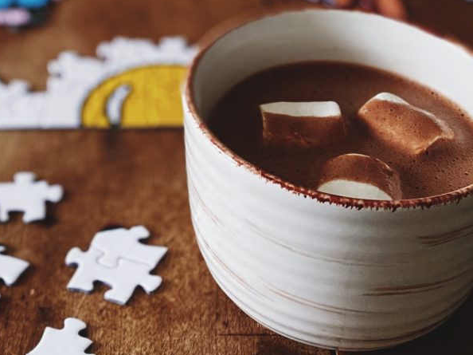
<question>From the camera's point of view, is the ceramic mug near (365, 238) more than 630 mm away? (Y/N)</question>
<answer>N</answer>
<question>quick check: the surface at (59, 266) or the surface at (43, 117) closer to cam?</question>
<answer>surface at (59, 266)</answer>
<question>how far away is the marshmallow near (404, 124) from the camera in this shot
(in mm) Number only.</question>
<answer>312</answer>
